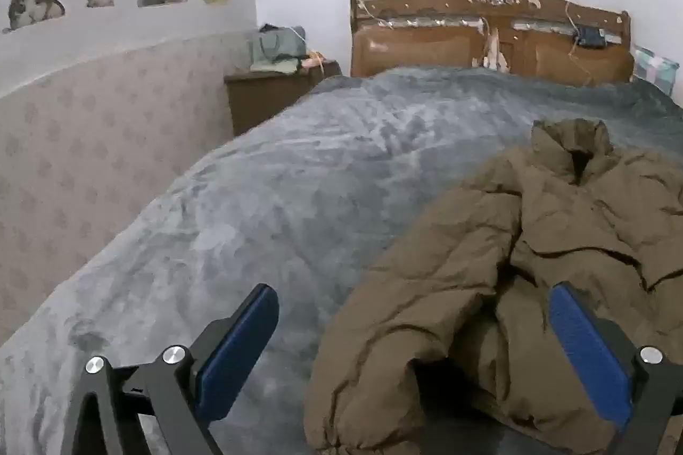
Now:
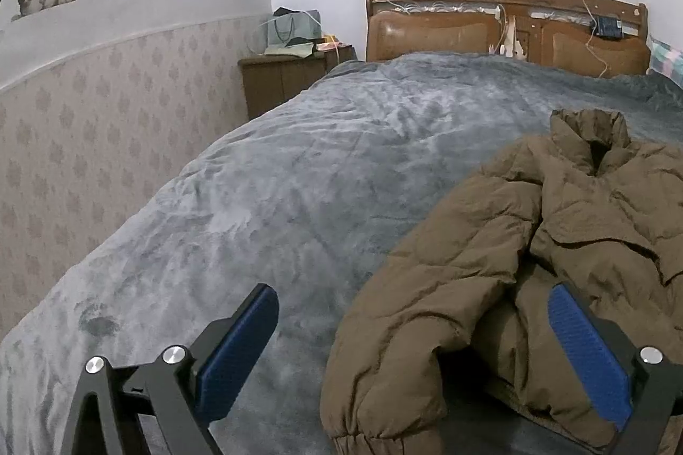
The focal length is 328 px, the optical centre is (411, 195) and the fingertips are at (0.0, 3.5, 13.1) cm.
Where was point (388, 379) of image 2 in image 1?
[366, 392]
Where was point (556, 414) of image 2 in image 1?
[538, 423]
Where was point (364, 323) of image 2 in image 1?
[343, 337]
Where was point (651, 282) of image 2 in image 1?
[632, 289]
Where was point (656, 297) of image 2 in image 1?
[637, 304]
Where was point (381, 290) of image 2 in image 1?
[362, 304]
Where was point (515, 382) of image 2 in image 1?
[496, 393]
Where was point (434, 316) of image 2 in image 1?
[411, 329]
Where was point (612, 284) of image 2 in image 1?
[591, 292]
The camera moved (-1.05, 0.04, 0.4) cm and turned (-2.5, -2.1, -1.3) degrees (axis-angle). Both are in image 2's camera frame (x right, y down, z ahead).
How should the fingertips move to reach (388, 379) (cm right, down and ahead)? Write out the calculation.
Match in image 1: (366, 392)
Lens distortion: too large to triangulate
Depth ≈ 18.7 cm
Right of the camera ≈ -1.5 cm
Down from the camera ≈ 11.9 cm
From the fingertips = (right, down, depth) - fingertips = (-1.5, 11.9, 18.7) - (0.0, 3.5, 13.1) = (-1.5, 8.4, 5.6) cm
Between the fingers? no
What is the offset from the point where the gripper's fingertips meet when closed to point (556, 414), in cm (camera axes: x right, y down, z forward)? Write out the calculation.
Match in image 1: (538, 423)
Lens distortion: too large to triangulate
Depth ≈ 19.4 cm
Right of the camera ≈ 11.3 cm
Down from the camera ≈ 17.0 cm
From the fingertips = (right, down, depth) - fingertips = (11.3, 17.0, 19.4) - (0.0, 3.5, 13.1) = (11.3, 13.5, 6.3) cm
Between the fingers? no
